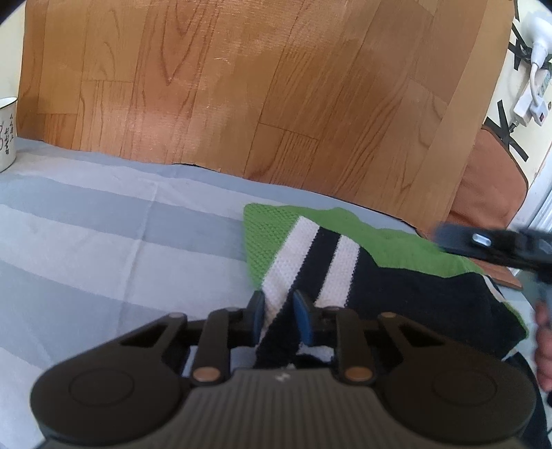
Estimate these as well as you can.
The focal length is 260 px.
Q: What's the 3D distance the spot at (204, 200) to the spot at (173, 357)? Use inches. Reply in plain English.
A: The real-world distance between the spot at (204, 200) and the spot at (173, 357) is approximately 8 inches.
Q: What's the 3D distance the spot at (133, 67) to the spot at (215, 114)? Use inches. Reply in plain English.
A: The real-world distance between the spot at (133, 67) and the spot at (215, 114) is approximately 5 inches.
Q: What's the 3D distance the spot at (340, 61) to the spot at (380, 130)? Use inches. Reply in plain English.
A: The real-world distance between the spot at (340, 61) and the spot at (380, 130) is approximately 5 inches.
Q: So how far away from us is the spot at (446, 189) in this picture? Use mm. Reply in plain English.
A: From the lens, the spot at (446, 189) is about 379 millimetres away.
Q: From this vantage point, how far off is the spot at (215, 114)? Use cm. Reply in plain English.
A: The range from the camera to the spot at (215, 114) is 29 centimetres.
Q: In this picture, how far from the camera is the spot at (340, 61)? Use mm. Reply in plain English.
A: From where the picture was taken, the spot at (340, 61) is about 265 millimetres away.
